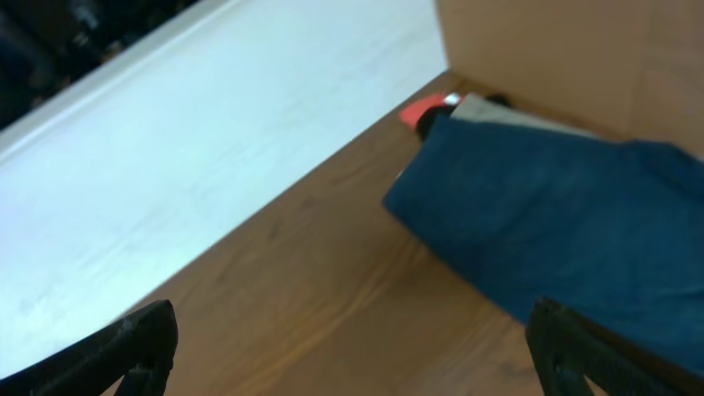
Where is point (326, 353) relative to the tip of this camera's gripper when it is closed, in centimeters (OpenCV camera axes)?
(-3.3, 19.4, 42.3)

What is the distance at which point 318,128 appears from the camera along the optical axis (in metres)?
0.749

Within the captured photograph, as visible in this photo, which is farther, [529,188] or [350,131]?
[350,131]

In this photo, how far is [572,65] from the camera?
1.836 feet

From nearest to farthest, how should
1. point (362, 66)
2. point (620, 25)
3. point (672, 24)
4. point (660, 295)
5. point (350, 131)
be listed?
point (660, 295) → point (672, 24) → point (620, 25) → point (362, 66) → point (350, 131)

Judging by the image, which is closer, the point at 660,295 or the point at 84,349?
the point at 84,349

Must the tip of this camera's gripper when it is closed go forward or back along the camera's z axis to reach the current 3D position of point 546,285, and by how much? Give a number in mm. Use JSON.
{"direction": "forward", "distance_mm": 350}

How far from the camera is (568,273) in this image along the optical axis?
44.2 cm

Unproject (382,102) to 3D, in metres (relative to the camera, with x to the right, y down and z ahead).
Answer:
(0.075, -0.210, 0.800)

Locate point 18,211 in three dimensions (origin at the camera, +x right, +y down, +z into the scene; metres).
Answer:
(-0.515, 0.024, 0.550)

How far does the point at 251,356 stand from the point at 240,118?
1.346 feet

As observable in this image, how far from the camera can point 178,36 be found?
0.549 meters

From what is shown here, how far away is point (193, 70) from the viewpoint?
580mm

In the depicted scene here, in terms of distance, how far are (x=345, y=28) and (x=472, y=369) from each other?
0.601 metres

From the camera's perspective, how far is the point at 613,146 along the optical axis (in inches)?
19.30

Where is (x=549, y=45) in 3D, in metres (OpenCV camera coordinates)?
(0.325, -0.244, 0.572)

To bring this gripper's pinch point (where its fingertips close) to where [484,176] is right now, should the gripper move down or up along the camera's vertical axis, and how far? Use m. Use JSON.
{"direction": "up", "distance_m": 0.066}

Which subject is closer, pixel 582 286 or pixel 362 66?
pixel 582 286

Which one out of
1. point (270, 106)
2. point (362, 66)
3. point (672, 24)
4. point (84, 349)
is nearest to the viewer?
point (84, 349)

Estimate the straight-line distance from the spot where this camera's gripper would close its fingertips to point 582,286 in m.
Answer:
0.442

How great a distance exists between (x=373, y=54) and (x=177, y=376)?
694 millimetres

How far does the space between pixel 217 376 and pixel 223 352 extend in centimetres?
3.7

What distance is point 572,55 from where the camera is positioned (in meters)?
0.549

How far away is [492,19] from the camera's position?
639 mm

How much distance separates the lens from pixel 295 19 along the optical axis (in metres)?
0.619

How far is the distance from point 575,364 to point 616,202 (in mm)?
492

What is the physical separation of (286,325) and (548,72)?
61.0 centimetres
